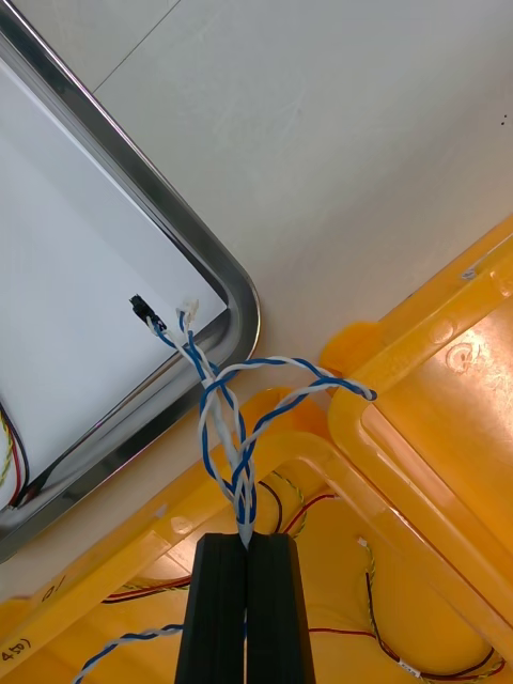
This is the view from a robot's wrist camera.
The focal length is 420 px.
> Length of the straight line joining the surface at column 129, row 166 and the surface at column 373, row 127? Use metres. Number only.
0.121
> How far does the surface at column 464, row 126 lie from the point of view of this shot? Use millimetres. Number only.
209
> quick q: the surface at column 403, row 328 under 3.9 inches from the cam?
No
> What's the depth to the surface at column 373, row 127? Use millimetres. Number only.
209
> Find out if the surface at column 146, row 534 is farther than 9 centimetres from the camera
Yes
